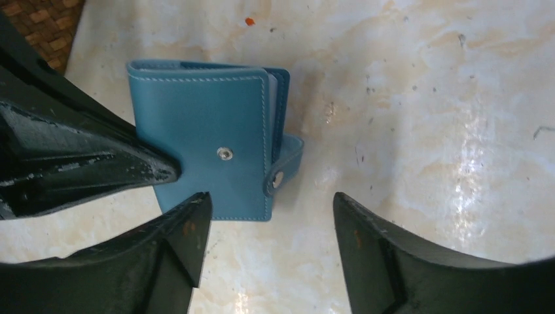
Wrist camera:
Need depth of the card holder seen at 203,131 from the camera.
=> 147 mm
Determine the distance from the point at 128,120 to the card holder seen at 203,131.
=> 130 mm
How far away does the point at 9,174 sit from the point where this was shot?
=> 132 mm
Say the depth of the point at 140,297.
=> 71 mm
Estimate how far the point at 459,27 lies from the point at 140,297 in the physical scene.
=> 182 mm
The point at 128,120 is how far from the camera?
=> 240 mm
What is the distance between the camera and the point at 459,27?
=> 146 mm
camera to the point at 507,247 distance pls
=> 154 mm
